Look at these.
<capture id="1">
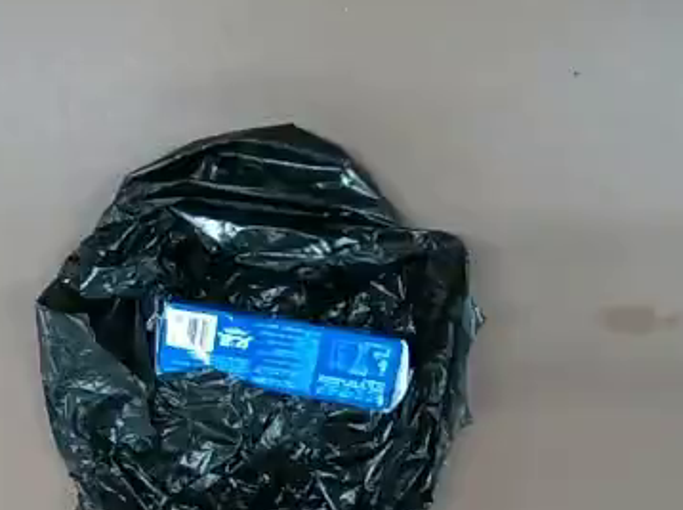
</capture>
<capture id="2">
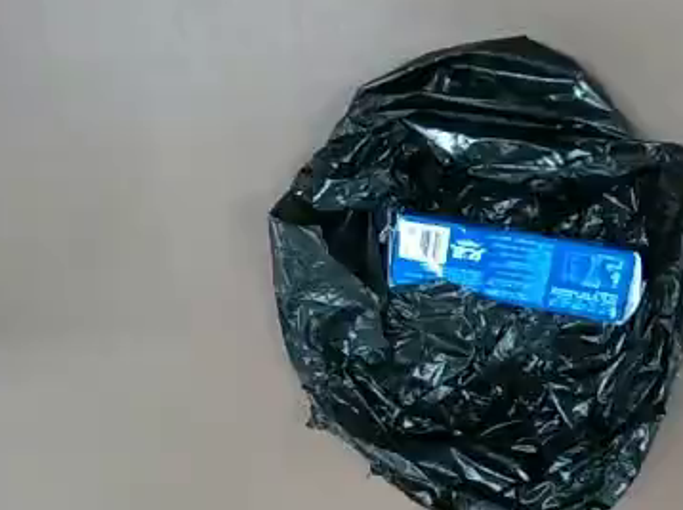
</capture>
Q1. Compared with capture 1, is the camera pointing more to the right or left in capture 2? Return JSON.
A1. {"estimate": "left"}

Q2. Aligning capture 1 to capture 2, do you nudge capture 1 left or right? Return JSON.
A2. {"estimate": "right"}

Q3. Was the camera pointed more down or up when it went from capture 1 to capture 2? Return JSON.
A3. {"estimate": "down"}

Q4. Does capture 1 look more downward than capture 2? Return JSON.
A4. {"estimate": "no"}

